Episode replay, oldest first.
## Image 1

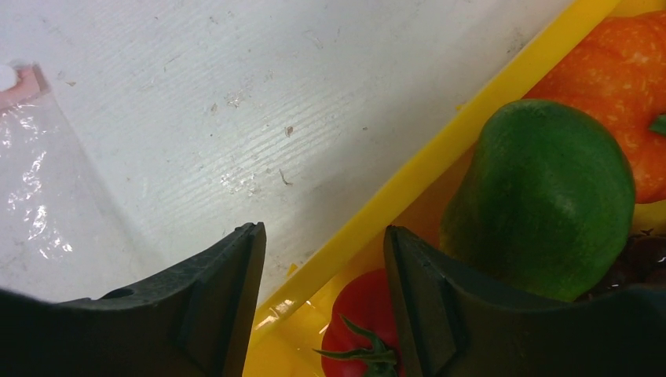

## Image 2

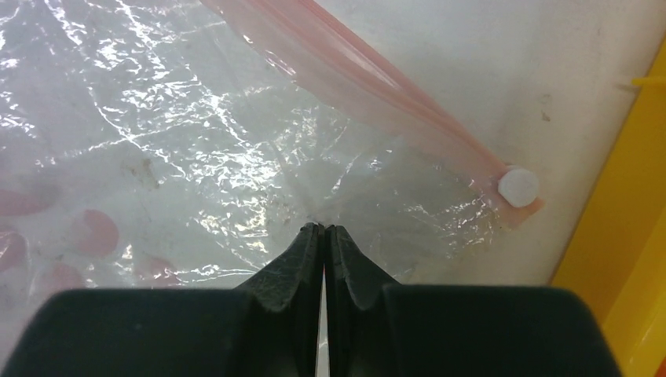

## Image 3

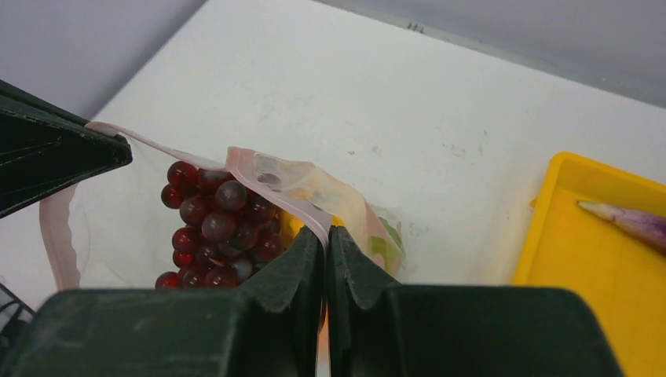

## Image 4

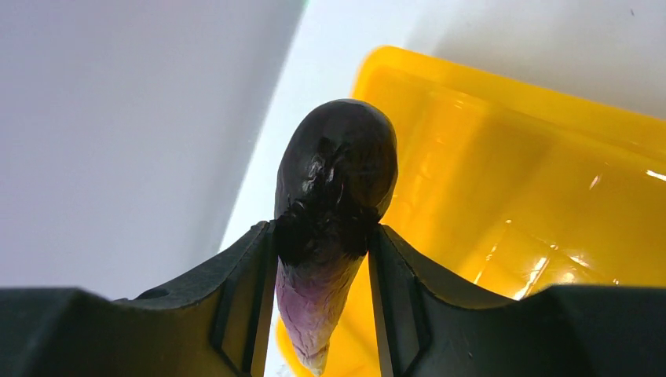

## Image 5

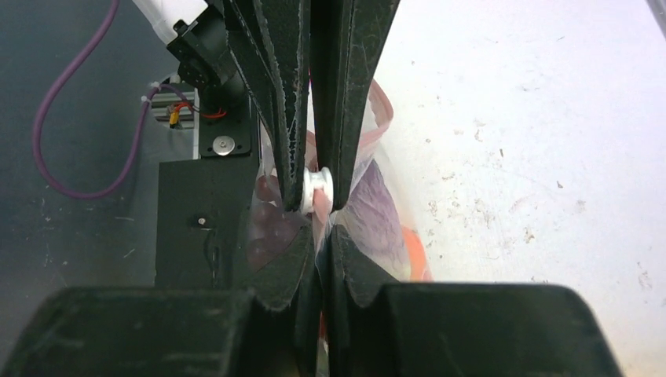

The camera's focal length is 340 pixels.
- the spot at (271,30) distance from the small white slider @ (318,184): 1.8 inches
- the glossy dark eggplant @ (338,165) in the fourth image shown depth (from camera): 4.4 inches
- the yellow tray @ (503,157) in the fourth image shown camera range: 8.2 inches
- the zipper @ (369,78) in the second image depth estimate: 5.7 inches
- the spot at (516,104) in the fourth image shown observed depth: 6.1 inches
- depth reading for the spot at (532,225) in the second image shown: 6.1 inches
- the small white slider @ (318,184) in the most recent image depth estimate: 4.3 inches
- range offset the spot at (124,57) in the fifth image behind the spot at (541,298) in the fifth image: 18.7 inches
